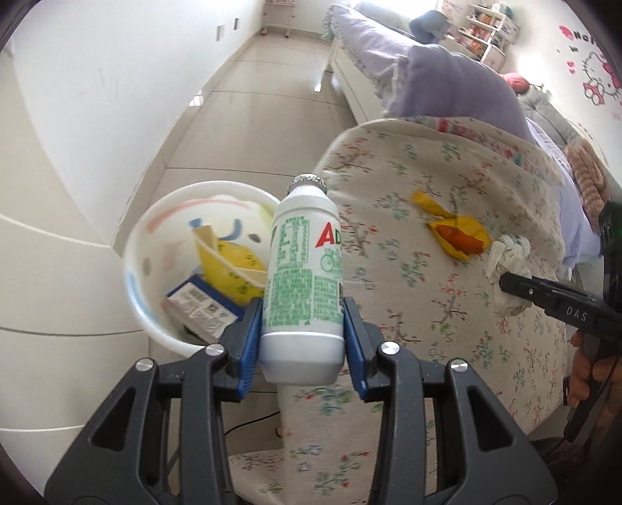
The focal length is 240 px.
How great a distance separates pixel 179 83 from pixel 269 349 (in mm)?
869

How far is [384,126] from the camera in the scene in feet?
0.964

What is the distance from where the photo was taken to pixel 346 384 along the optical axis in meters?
0.167

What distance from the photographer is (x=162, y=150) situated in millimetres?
606

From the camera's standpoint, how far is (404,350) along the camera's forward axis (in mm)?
75

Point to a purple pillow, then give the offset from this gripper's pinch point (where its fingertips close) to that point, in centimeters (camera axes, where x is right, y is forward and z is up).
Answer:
[459, 86], offset (22.2, 9.4, 25.8)

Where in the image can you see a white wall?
[97, 78]

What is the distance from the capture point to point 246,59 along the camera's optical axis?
1.284 m

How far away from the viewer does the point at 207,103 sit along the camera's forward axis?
882 mm

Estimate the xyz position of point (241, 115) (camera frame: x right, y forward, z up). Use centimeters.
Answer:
(-24.9, 86.6, 53.6)

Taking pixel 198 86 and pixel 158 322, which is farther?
pixel 198 86

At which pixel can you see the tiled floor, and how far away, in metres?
(241,101), 0.929 metres

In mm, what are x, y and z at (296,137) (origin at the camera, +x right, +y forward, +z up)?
(-18, 846, 408)

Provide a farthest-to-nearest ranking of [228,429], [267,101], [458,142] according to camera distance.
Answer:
[267,101]
[228,429]
[458,142]

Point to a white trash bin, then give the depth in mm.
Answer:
(156, 229), 234 mm

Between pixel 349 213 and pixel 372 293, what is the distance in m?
0.090

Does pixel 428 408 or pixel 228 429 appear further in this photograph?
pixel 228 429

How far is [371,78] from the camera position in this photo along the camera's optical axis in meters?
0.609

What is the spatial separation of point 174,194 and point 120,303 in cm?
23.5

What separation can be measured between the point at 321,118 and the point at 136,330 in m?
1.026

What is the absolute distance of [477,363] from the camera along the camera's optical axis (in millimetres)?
193

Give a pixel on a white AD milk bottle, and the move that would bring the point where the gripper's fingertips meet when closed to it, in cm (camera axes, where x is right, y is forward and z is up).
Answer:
(303, 272), offset (0.1, -2.7, 2.3)
